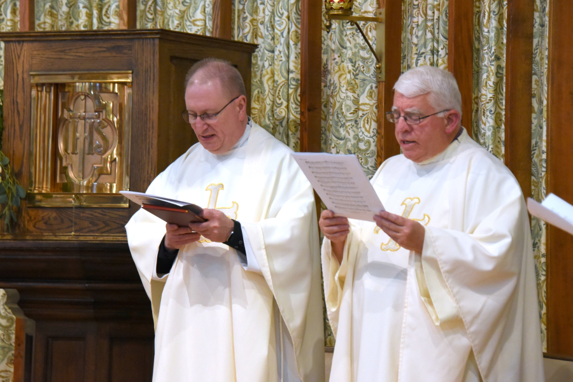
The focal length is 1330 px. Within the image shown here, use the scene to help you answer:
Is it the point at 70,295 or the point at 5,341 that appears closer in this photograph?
the point at 70,295

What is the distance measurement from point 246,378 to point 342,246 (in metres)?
0.72

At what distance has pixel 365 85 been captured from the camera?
8.41 meters

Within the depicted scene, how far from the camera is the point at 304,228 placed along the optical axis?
20.1 ft

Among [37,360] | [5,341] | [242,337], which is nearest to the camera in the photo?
[242,337]

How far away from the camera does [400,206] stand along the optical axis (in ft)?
18.5

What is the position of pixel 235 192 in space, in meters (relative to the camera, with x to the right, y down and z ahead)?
(-0.24, 0.01, 6.39)

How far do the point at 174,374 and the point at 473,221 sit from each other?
1712 millimetres

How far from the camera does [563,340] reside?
6.84 metres

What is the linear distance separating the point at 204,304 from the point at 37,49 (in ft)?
7.53

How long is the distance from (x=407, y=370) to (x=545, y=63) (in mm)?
2808

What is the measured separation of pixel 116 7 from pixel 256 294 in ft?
12.8

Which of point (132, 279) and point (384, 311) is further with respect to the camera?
point (132, 279)

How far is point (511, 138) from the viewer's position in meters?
7.19

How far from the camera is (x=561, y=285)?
268 inches

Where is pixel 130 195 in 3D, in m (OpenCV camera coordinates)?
(-0.64, 0.02, 5.42)

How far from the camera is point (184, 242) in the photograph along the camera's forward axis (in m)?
5.84

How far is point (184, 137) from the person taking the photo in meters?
7.62

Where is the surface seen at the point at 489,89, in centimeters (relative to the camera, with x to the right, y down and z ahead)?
(116, -58, 757)

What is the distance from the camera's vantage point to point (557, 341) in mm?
6867

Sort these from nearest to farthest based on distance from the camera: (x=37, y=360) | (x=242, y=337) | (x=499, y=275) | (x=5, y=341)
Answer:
(x=499, y=275) < (x=242, y=337) < (x=37, y=360) < (x=5, y=341)

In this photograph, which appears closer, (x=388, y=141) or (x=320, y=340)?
(x=320, y=340)

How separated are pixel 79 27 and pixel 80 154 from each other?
1755 millimetres
